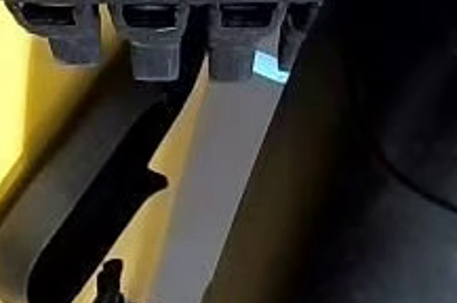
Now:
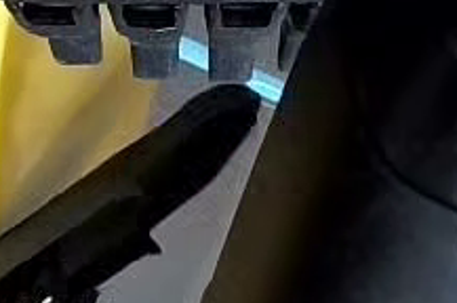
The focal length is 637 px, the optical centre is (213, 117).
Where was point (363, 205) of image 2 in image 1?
on the gripper
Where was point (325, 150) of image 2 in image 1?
on the gripper
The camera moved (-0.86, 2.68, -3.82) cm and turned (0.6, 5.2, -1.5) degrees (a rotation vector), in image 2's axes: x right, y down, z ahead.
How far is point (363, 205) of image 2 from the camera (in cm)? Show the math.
Match in image 1: it moves with the camera, so can't triangulate
Depth by eye ≈ 6.1 cm
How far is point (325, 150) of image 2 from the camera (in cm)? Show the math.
Match in image 1: it moves with the camera, so can't triangulate
Depth by eye ≈ 6.3 cm
